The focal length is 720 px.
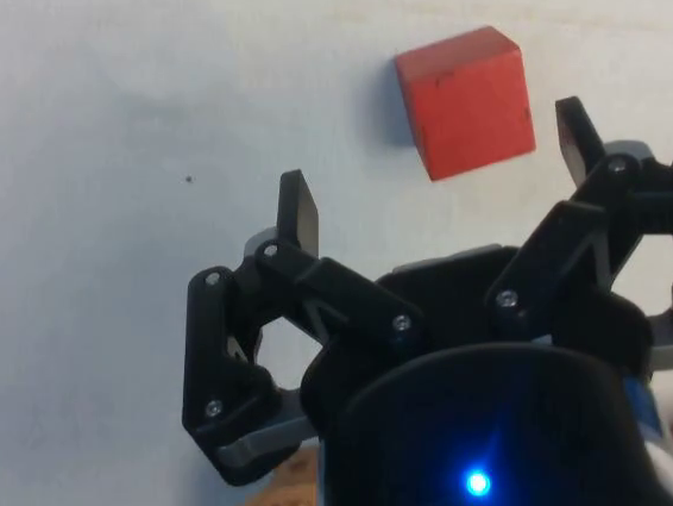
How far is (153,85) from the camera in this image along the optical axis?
0.354 meters

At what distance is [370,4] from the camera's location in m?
0.343

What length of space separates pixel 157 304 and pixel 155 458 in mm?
114

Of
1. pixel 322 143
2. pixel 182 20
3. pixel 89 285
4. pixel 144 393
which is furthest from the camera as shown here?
pixel 144 393

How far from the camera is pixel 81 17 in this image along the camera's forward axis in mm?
338

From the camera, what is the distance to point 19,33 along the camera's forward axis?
0.339 meters

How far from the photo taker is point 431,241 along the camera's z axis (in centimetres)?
40.3

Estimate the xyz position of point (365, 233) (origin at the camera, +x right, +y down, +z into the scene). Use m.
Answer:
(0.016, -0.011, 0.398)

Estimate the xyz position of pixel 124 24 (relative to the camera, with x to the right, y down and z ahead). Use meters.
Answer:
(-0.099, -0.106, 0.340)

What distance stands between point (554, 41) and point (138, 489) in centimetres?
36.6

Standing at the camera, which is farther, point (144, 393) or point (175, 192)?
point (144, 393)

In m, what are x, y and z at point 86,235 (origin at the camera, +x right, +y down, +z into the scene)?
(-0.133, -0.009, 0.388)

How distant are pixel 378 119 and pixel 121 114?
0.128 metres

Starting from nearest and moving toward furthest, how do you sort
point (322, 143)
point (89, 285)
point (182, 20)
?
point (182, 20) < point (322, 143) < point (89, 285)

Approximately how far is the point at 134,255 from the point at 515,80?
217mm

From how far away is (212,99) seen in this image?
359 mm

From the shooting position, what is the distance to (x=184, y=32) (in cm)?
34.4

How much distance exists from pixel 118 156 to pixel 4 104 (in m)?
0.057

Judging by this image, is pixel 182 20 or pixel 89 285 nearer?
pixel 182 20

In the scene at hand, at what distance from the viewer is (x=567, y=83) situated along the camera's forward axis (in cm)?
36.7

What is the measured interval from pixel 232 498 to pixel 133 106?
0.265 m

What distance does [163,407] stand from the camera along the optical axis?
1.453 ft

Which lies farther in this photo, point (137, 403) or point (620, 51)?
point (137, 403)
